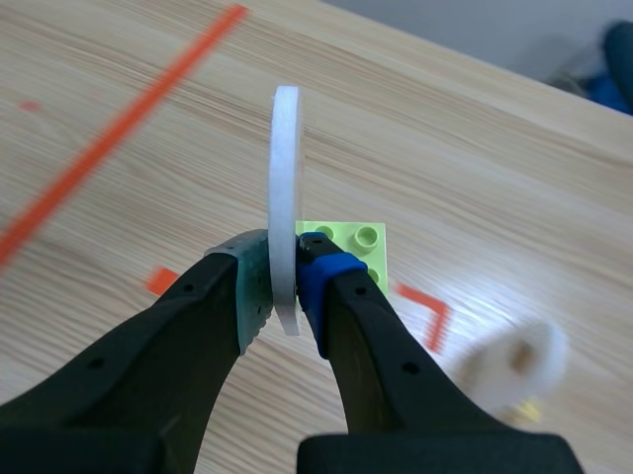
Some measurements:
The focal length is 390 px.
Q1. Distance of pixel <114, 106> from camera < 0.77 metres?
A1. Yep.

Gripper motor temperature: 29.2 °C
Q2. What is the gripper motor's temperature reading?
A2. The gripper motor temperature is 29.2 °C.

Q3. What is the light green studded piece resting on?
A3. The light green studded piece is on the wooden table.

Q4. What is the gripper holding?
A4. A thin white piece

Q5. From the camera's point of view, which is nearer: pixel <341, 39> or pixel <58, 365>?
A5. Pixel <58, 365>.

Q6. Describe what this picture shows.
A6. A two-fingered gripper holds a thin white piece upright above a wooden table with red tape marks, a light green studded toy piece and a blurry white object.

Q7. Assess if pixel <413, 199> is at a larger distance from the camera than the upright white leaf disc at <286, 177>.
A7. Yep.

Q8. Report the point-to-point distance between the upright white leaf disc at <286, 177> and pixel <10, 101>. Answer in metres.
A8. 0.35 metres.

